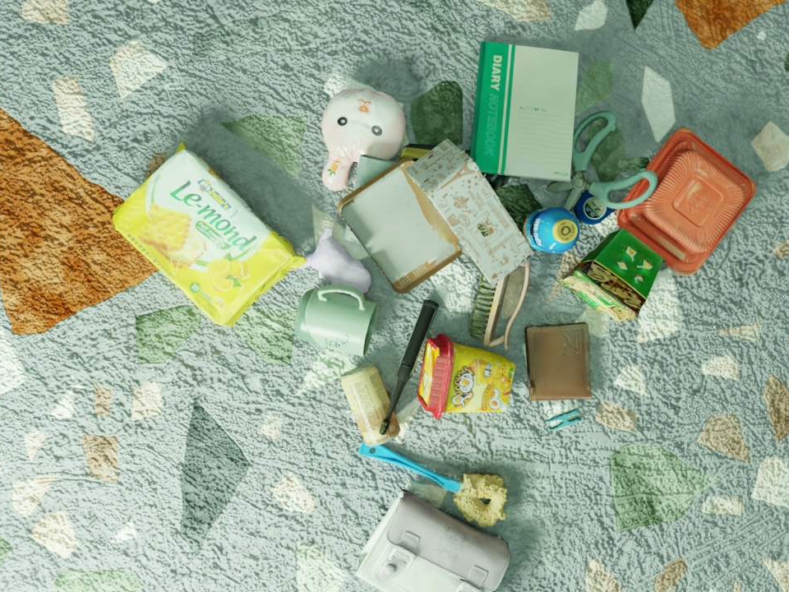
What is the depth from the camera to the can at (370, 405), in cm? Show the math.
Opposite edges: (356, 368), (384, 442)
Actual span across the view ≈ 12.0 cm
Span in pixels = √((384 - 356)² + (442 - 368)²) = 79 px
Focal length ≈ 750 px
Depth = focal length × actual span / span in pixels = 750 × 12.0 / 79 = 113.9 cm
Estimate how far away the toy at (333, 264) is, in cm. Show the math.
Opposite edges: (316, 247), (371, 283)
Actual span across the view ≈ 9.9 cm
Span in pixels = √((371 - 316)² + (283 - 247)²) = 66 px
Depth = focal length × actual span / span in pixels = 750 × 9.9 / 66 = 112.5 cm
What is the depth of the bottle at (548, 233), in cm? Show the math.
Opposite edges: (524, 230), (579, 230)
Actual span across the view ≈ 7.8 cm
Span in pixels = 579 - 524 = 55 px
Depth = focal length × actual span / span in pixels = 750 × 7.8 / 55 = 106.4 cm
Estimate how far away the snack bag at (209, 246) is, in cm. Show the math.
Opposite edges: (145, 180), (263, 294)
Actual span across the view ≈ 23.9 cm
Span in pixels = √((263 - 145)² + (294 - 180)²) = 164 px
Depth = focal length × actual span / span in pixels = 750 × 23.9 / 164 = 109.3 cm
